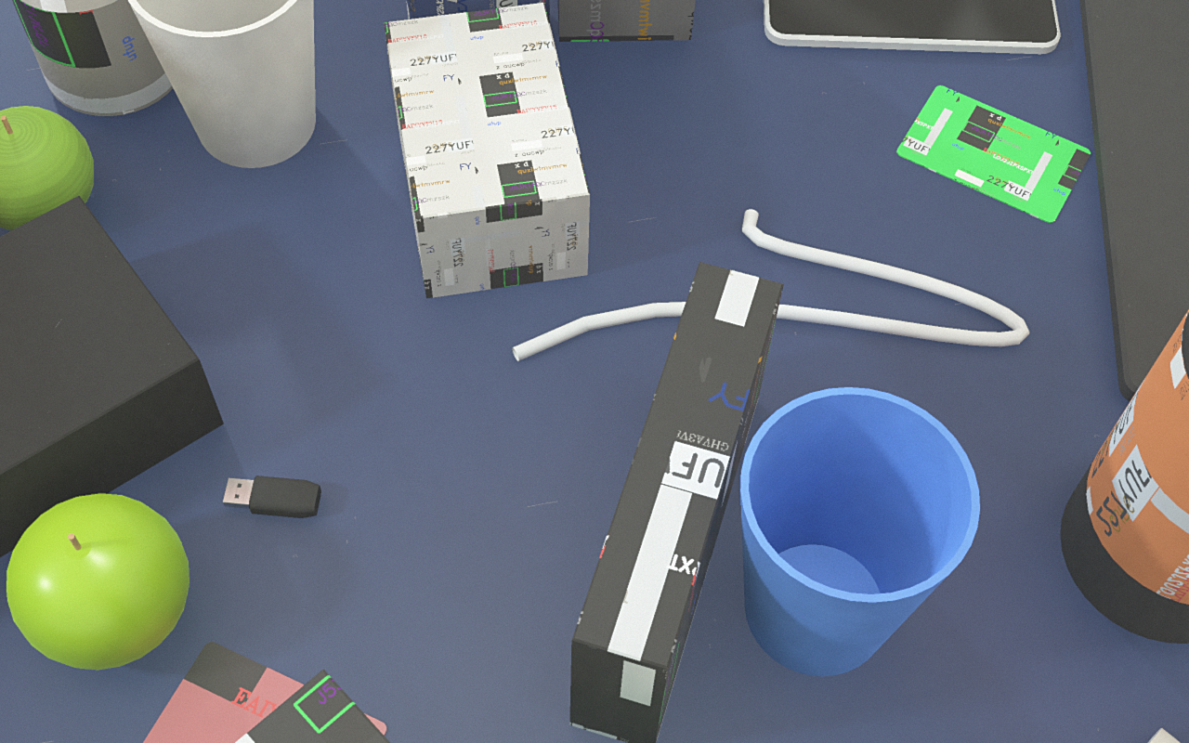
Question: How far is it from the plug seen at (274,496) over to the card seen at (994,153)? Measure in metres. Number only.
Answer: 0.398

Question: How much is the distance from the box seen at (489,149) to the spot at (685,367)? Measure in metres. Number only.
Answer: 0.160

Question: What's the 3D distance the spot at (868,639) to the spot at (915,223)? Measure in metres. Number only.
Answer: 0.252

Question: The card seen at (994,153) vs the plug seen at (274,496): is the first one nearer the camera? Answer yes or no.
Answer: no

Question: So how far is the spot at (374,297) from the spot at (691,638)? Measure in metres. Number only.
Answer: 0.224

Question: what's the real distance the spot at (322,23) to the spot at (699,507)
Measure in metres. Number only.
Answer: 0.390

